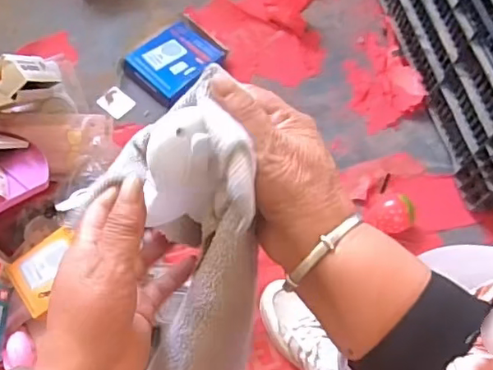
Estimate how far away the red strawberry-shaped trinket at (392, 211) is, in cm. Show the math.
Edges: (363, 213), (415, 213)
True size: about 7.8 cm
Size in pixels = 415 - 363 = 52 px
Focal length: about 560 px
Depth = focal length * true size / size in pixels = 560 * 7.8 / 52 = 84.0 cm
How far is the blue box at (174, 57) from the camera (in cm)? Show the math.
Edges: (141, 88), (208, 35)
True size: about 14.8 cm
Size in pixels = sqrt((208 - 141)^2 + (88 - 35)^2) = 85 px
Depth = focal length * true size / size in pixels = 560 * 14.8 / 85 = 97.5 cm
